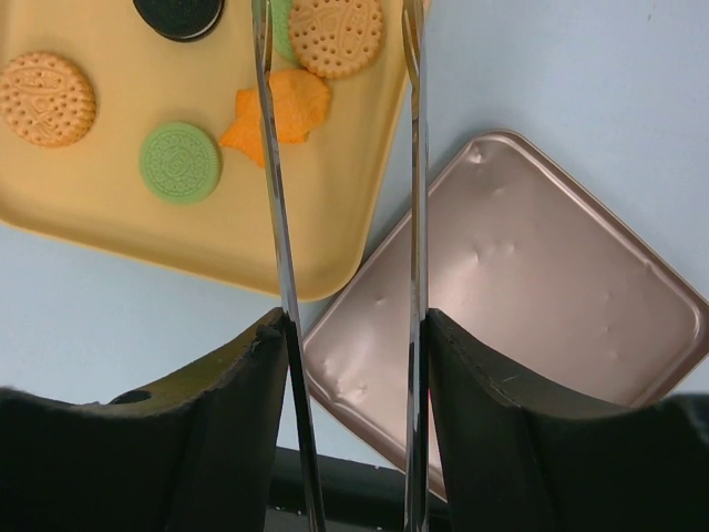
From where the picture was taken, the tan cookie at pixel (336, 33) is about 21.0 cm away.
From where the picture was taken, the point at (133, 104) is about 23.5 cm away.
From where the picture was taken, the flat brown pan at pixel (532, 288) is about 24.8 cm away.
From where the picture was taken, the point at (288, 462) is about 27.3 cm away.
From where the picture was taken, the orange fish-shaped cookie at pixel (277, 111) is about 21.9 cm away.
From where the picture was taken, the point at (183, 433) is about 6.1 cm away.
